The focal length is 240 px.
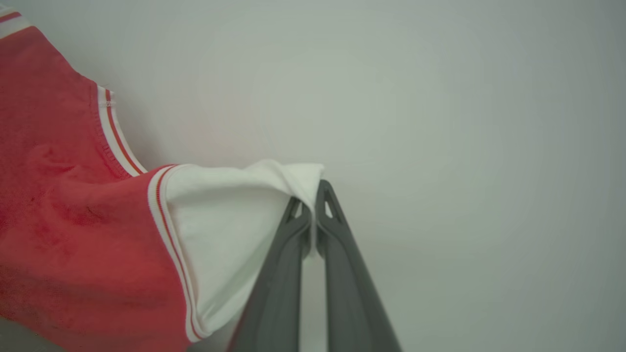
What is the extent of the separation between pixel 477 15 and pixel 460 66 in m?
0.035

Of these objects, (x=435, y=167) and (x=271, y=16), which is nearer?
(x=271, y=16)

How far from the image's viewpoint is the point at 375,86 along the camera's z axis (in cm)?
17.8

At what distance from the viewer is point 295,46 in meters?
0.173

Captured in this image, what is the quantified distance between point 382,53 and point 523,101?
0.116 metres

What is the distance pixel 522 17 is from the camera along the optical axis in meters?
0.159

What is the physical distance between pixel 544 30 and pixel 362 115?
0.462 feet

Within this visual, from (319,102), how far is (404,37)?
0.252 feet

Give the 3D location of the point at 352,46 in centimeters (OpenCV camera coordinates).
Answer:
(2.9, -9.3, 17.2)

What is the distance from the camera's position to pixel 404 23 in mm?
168

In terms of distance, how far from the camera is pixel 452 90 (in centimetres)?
17.8

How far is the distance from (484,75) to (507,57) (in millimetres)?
19

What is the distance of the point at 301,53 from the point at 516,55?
157mm

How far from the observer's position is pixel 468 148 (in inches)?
7.42

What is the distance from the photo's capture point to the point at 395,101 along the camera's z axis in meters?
0.181

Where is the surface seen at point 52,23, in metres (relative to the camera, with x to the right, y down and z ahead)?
(-0.211, -0.122, 0.177)

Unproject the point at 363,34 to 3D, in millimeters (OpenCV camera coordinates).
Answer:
(37, -101, 170)

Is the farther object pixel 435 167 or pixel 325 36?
pixel 435 167

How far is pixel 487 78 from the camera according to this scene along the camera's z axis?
0.175 meters

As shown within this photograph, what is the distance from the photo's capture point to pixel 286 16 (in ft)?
0.556
